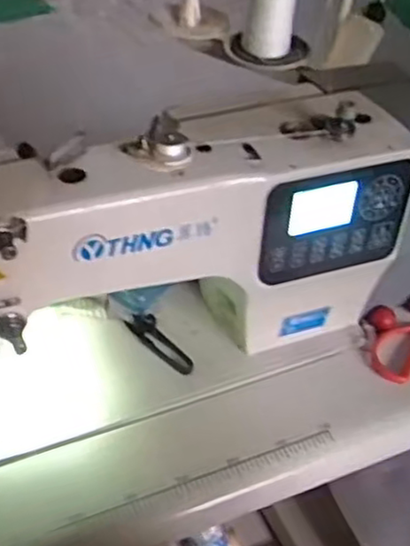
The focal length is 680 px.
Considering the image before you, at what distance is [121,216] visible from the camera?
1.779 feet

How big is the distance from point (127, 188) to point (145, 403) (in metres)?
0.23

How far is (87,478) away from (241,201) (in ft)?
0.89

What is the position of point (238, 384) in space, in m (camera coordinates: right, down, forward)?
(0.033, 0.110, 0.666)

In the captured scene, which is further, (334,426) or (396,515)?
(396,515)

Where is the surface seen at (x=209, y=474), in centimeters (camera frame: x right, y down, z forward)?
(0.4, 18.4, 60.7)

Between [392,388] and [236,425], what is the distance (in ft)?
0.59

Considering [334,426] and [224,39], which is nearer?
[334,426]

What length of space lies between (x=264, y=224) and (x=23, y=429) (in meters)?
0.29

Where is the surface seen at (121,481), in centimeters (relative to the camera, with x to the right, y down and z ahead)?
(-7.3, 18.3, 57.9)

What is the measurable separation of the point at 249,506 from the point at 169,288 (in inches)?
10.21

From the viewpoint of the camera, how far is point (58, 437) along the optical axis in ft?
2.05

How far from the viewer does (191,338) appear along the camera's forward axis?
0.73m

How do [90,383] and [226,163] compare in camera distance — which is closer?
[226,163]

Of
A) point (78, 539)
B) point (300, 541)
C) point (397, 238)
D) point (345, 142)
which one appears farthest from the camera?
point (300, 541)

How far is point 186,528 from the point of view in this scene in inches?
22.97

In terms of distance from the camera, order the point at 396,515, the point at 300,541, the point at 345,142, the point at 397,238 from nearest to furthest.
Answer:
the point at 345,142 → the point at 397,238 → the point at 396,515 → the point at 300,541

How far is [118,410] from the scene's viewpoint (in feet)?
2.16

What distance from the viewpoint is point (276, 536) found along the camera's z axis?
1.31m

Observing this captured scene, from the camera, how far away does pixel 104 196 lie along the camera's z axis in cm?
54.0

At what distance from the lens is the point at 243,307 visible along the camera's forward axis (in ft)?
2.21

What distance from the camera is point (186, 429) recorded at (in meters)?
0.62
